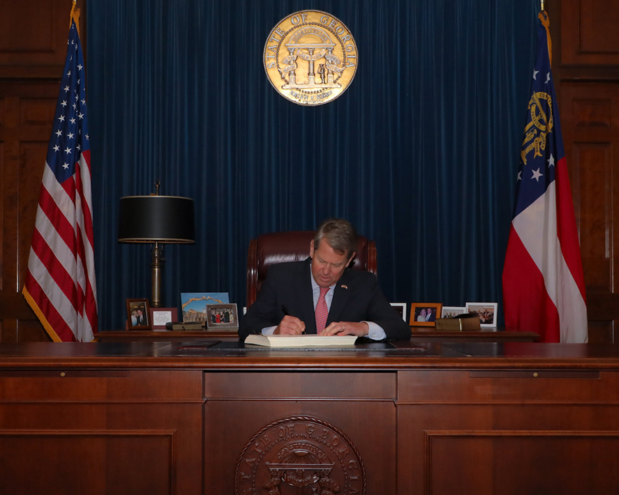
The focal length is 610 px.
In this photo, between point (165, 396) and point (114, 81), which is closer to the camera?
point (165, 396)

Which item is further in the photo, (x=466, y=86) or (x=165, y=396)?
(x=466, y=86)

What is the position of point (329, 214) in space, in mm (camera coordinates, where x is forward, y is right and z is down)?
(3961, 126, -215)

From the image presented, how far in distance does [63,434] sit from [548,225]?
2929 mm

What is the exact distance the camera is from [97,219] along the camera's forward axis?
397 cm

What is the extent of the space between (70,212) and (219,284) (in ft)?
3.32

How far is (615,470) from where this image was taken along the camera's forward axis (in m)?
1.83

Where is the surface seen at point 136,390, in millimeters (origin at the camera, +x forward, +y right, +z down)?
(1839, -527, 434)

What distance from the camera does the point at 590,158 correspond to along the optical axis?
389 cm

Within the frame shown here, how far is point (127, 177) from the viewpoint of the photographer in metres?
3.95

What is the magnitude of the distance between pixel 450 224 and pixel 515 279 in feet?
1.79

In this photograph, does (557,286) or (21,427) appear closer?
(21,427)

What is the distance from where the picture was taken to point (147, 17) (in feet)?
13.0

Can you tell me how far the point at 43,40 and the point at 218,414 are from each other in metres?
3.03

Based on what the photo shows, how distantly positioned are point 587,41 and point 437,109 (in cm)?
100

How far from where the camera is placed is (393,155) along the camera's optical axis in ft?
13.0

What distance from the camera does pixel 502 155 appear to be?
3965mm

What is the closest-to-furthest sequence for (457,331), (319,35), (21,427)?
(21,427), (457,331), (319,35)

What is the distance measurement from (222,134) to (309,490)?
264 centimetres

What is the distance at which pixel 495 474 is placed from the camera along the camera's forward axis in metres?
1.82

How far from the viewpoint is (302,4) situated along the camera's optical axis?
3978 millimetres

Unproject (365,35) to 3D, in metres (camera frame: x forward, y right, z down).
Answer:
(3.97, 0.36, -1.38)

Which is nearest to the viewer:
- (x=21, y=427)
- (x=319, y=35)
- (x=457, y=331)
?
(x=21, y=427)
